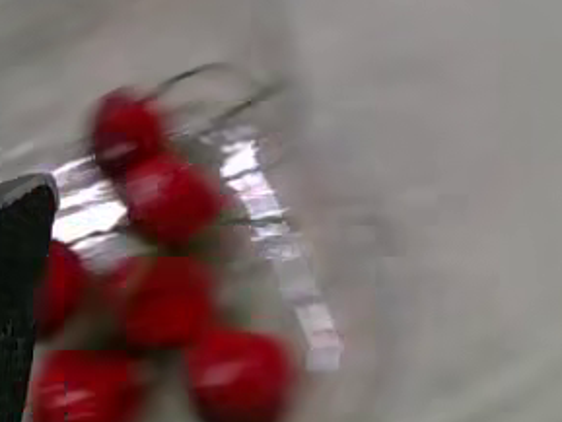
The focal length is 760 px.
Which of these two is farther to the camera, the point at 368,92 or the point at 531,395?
the point at 368,92

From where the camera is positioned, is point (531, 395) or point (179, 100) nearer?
point (531, 395)

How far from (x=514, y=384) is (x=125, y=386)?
0.364 ft

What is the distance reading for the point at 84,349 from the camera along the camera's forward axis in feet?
0.773

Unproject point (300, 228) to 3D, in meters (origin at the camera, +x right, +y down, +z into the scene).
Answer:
(0.006, 0.005, 0.244)

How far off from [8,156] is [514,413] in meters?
0.183

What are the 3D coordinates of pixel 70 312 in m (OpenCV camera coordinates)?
(-0.066, 0.031, 0.239)

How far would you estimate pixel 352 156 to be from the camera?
25.3 cm

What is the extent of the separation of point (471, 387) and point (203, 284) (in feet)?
0.277

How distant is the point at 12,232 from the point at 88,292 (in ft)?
0.529

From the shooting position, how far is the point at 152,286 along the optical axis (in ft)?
0.785

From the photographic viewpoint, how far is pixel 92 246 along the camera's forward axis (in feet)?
0.816

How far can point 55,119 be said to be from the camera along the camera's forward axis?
0.883ft

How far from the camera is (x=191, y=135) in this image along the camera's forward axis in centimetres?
26.1

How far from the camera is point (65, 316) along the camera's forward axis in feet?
0.779

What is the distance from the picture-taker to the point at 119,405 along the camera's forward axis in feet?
0.738

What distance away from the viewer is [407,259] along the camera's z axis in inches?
9.33

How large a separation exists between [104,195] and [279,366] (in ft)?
0.273

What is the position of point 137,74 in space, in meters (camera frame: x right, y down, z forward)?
(-0.053, -0.050, 0.273)

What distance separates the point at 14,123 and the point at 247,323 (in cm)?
11.4
